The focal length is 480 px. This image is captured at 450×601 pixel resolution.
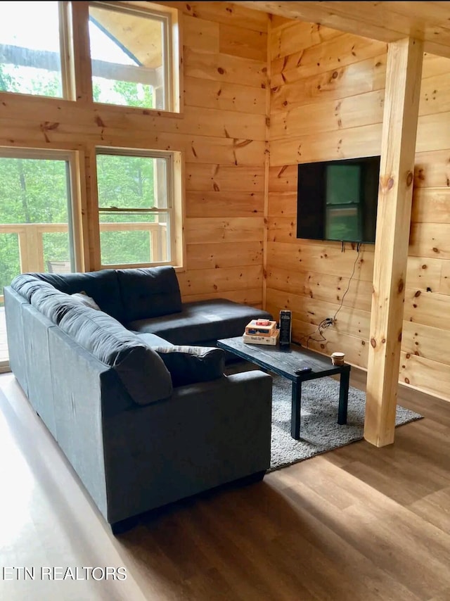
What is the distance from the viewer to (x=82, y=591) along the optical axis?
182cm

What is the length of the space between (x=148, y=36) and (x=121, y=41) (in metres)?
0.24

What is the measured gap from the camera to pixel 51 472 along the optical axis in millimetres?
2602

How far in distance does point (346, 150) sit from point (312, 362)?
2037mm

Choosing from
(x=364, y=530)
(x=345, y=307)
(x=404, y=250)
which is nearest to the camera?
(x=364, y=530)

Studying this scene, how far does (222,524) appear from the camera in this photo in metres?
2.20

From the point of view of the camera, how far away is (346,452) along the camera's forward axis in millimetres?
2850

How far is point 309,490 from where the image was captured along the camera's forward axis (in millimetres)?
2463

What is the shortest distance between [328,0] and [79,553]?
6.95ft

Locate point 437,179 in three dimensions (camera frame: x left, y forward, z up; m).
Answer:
(-1.51, 3.44, 0.86)

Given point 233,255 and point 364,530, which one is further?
point 233,255

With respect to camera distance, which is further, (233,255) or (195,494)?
(233,255)

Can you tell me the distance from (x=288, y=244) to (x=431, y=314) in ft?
5.72

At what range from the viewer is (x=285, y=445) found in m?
2.90

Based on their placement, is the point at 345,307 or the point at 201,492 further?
the point at 345,307

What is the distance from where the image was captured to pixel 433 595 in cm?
181

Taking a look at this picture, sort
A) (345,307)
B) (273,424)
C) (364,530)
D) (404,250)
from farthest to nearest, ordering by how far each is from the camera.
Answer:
1. (345,307)
2. (273,424)
3. (404,250)
4. (364,530)

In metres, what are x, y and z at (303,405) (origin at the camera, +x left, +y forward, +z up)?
(-0.56, 3.44, -0.75)

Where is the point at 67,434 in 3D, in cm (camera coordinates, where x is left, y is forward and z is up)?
(83, 253, -70)

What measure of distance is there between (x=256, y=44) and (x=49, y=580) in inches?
189

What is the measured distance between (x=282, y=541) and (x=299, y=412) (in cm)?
94

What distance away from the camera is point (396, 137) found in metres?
2.54

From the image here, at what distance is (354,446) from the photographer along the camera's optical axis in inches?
115
